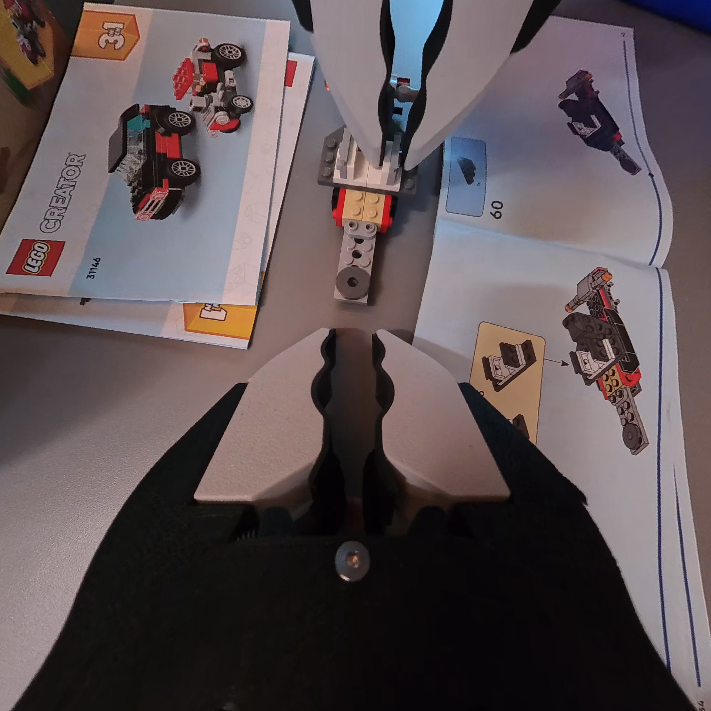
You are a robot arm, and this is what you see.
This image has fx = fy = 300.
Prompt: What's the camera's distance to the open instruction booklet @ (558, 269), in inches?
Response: About 6.2 in.

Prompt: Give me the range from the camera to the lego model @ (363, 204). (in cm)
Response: About 14.6 cm.

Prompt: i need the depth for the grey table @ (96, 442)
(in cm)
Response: About 12.8 cm.

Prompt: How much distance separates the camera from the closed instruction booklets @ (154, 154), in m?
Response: About 0.164 m.

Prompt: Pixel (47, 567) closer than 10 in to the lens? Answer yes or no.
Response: Yes.

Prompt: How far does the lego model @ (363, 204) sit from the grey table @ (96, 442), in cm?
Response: About 16.1 cm.

